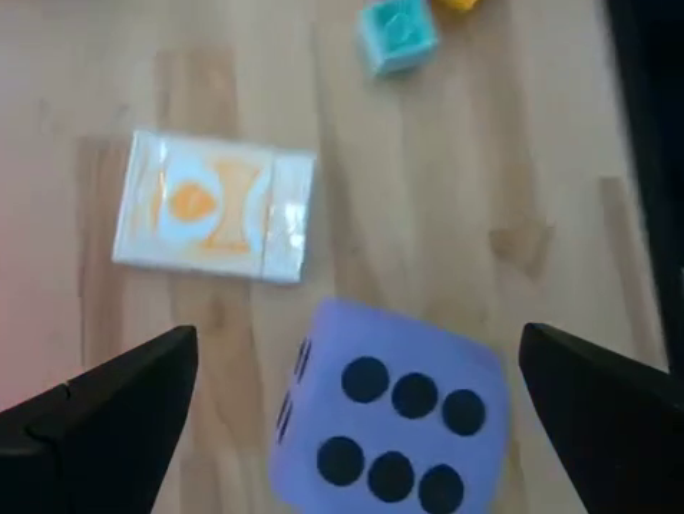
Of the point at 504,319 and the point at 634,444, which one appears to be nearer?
the point at 634,444

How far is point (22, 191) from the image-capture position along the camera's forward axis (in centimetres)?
22.6

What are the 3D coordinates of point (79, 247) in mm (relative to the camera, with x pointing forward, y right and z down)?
(227, -132, -5)

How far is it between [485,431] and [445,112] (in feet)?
0.580

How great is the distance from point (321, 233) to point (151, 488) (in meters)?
0.176

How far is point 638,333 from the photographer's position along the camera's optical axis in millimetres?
270

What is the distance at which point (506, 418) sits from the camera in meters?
0.170

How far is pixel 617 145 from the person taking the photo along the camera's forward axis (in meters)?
0.283

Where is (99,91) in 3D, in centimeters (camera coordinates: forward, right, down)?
(23.8, -12.8, -8.7)

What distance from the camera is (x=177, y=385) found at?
91 millimetres

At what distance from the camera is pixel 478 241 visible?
262 mm

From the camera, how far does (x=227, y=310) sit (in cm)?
23.5

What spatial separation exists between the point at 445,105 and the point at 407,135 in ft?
0.097

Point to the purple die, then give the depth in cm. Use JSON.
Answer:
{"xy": [396, 417], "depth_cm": 16.3}

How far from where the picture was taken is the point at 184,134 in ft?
0.796

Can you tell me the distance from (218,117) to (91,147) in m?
0.067

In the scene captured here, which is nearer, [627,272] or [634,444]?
[634,444]

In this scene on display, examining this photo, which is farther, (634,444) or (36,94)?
(36,94)
